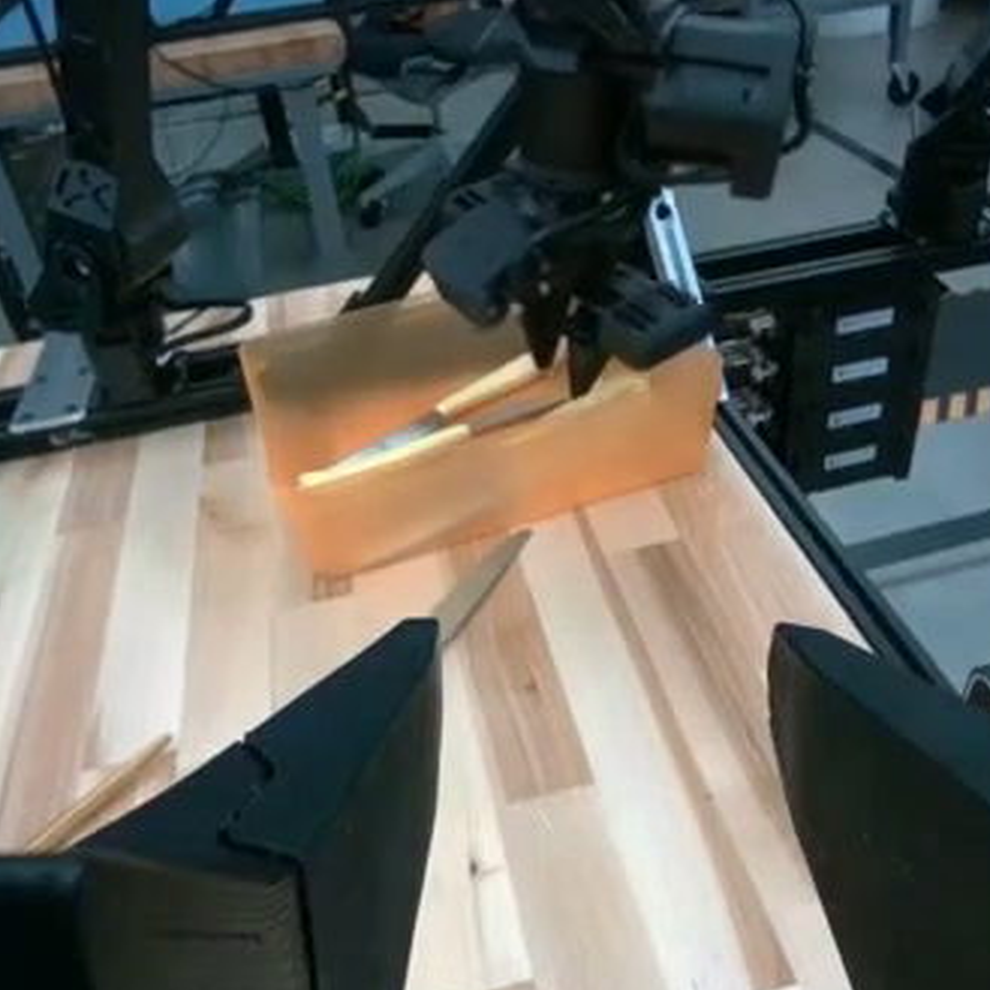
Operator: How much farther forward along the gripper's pointing direction is the wooden stick located at 121,780 than the fingertips?
Robot: 266 mm
Operator: Does pointing the jaws straight at the wooden stick located at 121,780 require an upward or a downward shift in the gripper camera image?
Robot: down
Operator: Compute the lateral displacement of the wooden stick located at 121,780 from the center of the fingertips.
Robot: 187 mm to the left
